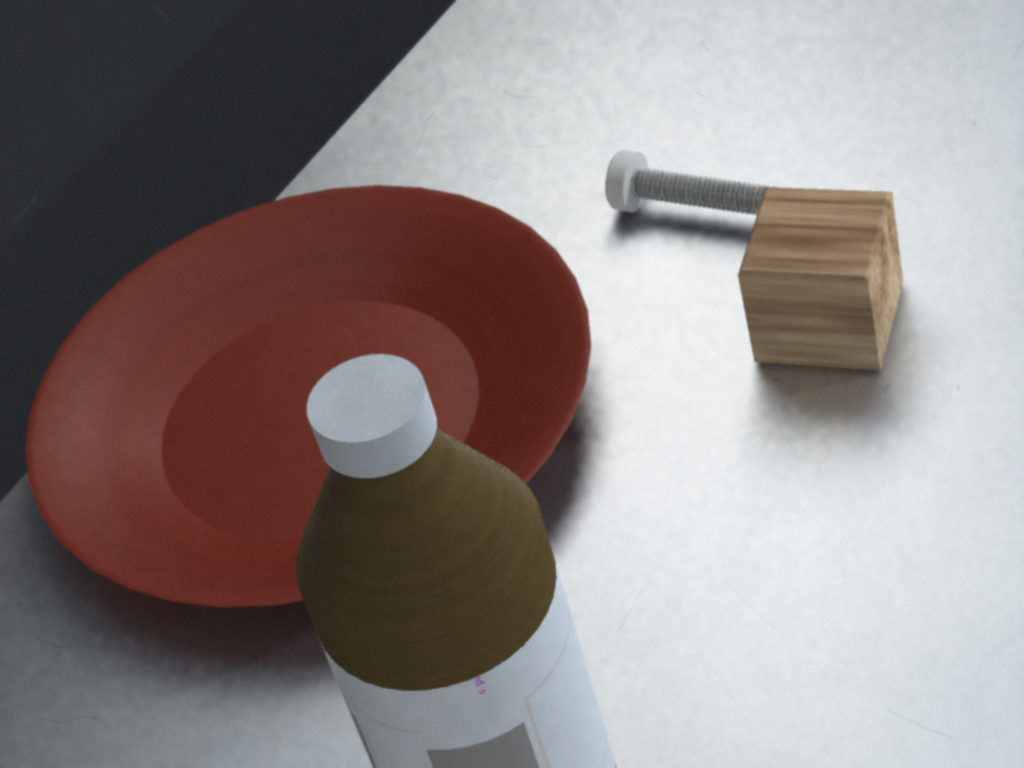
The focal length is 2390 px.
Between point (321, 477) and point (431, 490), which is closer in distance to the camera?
point (431, 490)

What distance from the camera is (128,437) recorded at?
2.820 feet

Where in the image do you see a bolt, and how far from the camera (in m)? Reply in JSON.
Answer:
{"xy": [674, 187], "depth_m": 0.884}

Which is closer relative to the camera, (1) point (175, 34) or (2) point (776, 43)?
(2) point (776, 43)

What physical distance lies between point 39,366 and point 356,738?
1.426 ft

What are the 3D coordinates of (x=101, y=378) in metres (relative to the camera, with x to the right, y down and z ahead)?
(-0.150, -0.002, 0.875)

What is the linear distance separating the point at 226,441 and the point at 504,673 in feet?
0.850

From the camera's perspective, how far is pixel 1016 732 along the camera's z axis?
0.704m

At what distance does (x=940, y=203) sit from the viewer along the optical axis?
0.870 meters

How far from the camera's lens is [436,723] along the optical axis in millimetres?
627

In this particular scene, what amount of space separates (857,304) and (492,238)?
15.0 centimetres

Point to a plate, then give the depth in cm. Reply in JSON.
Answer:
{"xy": [236, 358], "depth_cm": 88.4}

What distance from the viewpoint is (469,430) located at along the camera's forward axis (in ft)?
2.732

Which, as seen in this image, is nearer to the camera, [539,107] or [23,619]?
[23,619]

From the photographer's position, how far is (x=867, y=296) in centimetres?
79.3

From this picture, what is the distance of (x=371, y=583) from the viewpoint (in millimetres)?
602

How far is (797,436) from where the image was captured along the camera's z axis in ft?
2.640

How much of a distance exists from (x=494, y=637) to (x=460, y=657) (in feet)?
0.033

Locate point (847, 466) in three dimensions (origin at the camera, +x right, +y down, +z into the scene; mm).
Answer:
(111, 27, 791)
